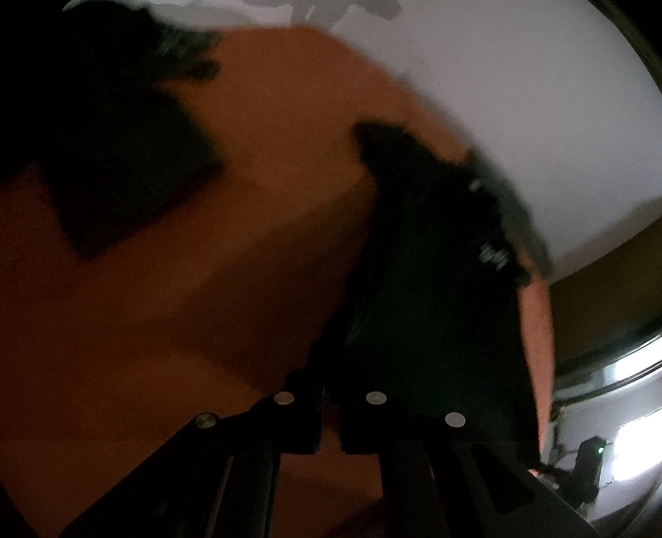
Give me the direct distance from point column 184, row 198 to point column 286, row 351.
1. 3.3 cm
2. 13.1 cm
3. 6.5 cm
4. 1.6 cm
2
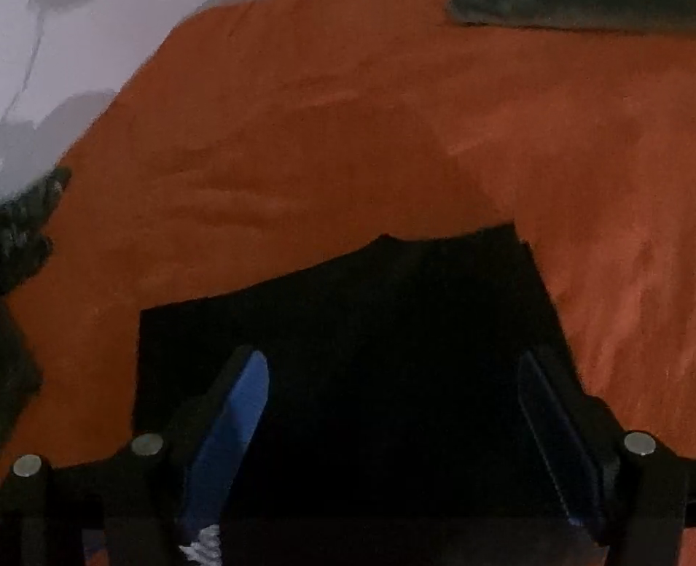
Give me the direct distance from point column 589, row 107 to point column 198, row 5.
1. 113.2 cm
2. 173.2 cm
1
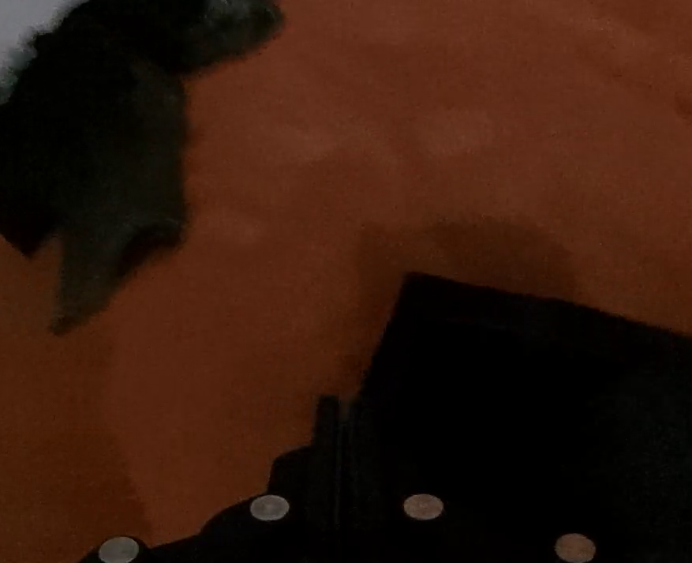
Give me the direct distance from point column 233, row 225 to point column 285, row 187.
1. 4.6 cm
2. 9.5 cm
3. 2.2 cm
1
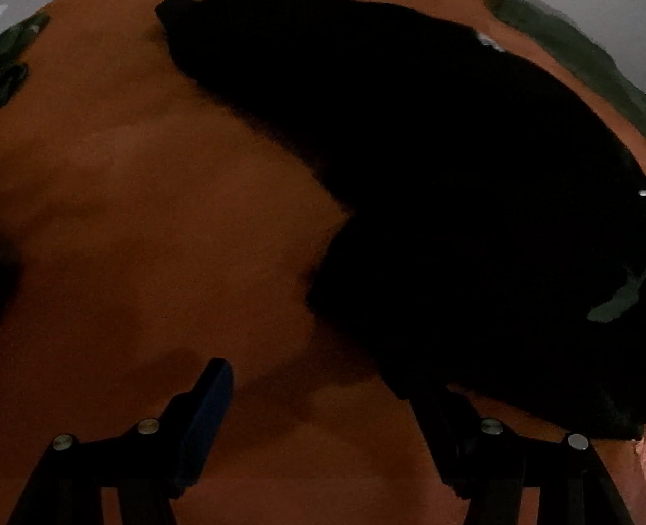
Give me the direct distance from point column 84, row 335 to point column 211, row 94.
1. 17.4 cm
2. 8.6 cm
1
